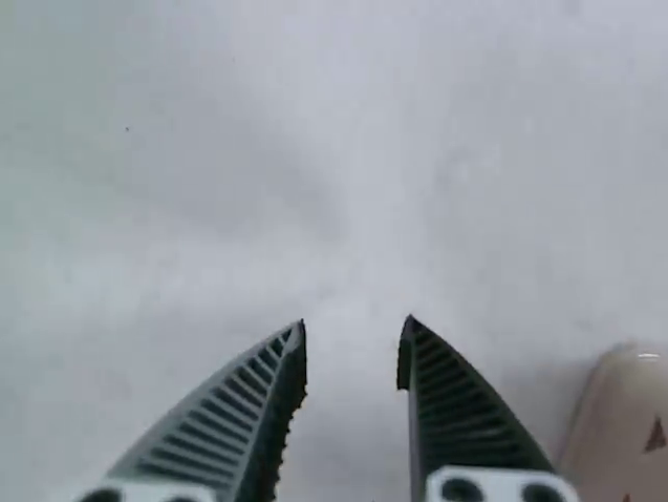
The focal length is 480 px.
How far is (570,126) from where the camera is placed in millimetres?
148

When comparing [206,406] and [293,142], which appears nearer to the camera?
[206,406]

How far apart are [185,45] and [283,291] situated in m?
0.077

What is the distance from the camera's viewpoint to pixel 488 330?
16.0 centimetres

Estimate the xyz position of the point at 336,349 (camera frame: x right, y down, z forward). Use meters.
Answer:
(0.001, 0.032, 0.156)

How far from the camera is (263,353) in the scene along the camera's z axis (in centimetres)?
11.5

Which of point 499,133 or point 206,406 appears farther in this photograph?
point 499,133

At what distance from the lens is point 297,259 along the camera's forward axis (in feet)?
0.486

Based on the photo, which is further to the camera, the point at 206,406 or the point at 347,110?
the point at 347,110

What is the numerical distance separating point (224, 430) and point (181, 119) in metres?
0.088

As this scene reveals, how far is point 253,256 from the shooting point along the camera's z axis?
147mm

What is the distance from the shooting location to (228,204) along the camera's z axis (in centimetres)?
14.3

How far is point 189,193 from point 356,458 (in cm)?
10.4

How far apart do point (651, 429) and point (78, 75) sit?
19.1cm

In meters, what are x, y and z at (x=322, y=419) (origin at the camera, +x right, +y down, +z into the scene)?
(-0.004, 0.056, 0.160)

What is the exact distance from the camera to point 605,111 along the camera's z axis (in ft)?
0.485

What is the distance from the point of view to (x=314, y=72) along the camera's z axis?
0.452ft

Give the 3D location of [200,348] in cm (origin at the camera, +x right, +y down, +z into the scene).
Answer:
(-4.2, 3.1, 15.1)

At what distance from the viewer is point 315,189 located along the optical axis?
0.474 feet

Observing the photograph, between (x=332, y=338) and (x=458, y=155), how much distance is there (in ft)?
0.228

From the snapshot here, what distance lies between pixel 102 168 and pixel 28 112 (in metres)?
0.024
